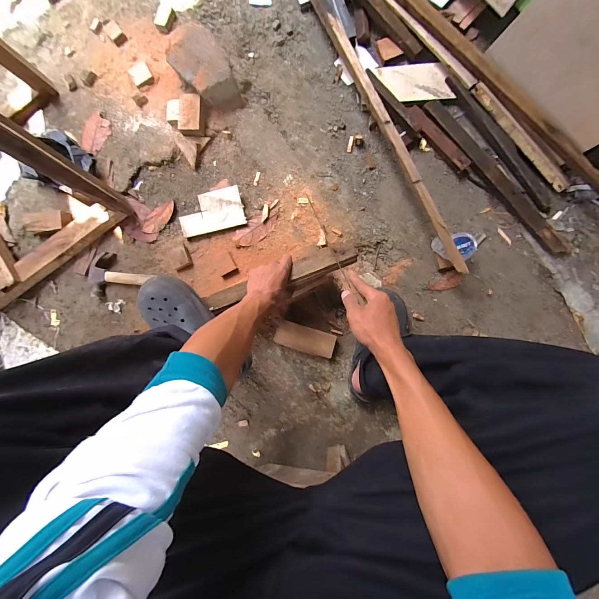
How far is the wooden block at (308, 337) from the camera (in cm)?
73.6
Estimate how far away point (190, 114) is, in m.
0.774
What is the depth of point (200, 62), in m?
0.733
